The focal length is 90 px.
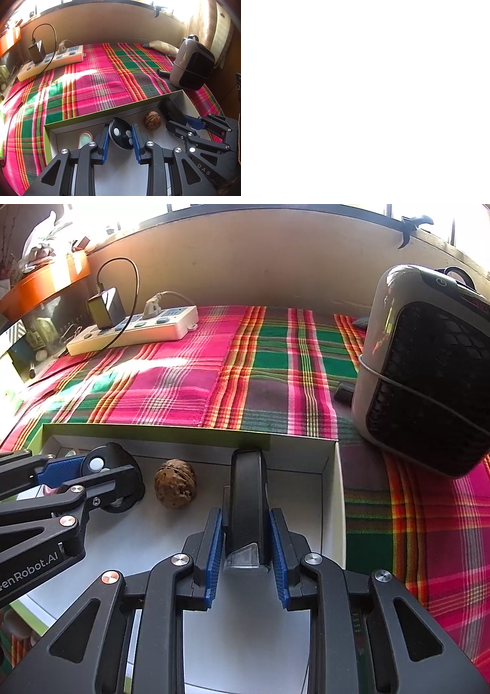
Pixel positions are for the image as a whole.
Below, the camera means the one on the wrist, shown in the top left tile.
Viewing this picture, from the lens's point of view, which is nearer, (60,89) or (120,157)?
(120,157)

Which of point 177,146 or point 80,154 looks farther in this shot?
point 177,146

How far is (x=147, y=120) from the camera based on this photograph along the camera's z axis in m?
0.124

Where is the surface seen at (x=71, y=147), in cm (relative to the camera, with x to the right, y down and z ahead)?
(-6.9, 6.3, 10.6)

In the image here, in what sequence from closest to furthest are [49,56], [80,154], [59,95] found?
1. [80,154]
2. [59,95]
3. [49,56]

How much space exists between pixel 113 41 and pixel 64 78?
0.321 m

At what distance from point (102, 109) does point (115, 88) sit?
53mm

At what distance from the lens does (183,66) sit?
152 millimetres

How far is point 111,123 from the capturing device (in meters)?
0.108

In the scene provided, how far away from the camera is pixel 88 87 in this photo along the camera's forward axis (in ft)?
0.563

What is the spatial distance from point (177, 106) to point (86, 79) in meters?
0.201

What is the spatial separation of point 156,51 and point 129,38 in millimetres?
152

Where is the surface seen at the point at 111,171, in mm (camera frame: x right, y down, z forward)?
(-12, 90, 97)

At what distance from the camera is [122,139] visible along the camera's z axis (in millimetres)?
102

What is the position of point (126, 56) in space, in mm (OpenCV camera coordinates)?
(18, -143, 264)

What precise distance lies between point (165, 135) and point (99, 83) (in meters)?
0.156

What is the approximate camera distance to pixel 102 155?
67mm

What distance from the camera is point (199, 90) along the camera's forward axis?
0.226m

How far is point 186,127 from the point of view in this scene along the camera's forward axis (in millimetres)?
103

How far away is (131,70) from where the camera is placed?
0.717 ft

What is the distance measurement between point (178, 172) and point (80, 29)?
48.1 cm

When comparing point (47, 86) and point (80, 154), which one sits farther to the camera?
point (47, 86)

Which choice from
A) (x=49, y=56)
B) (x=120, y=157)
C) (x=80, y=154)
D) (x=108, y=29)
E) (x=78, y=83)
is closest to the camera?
(x=80, y=154)
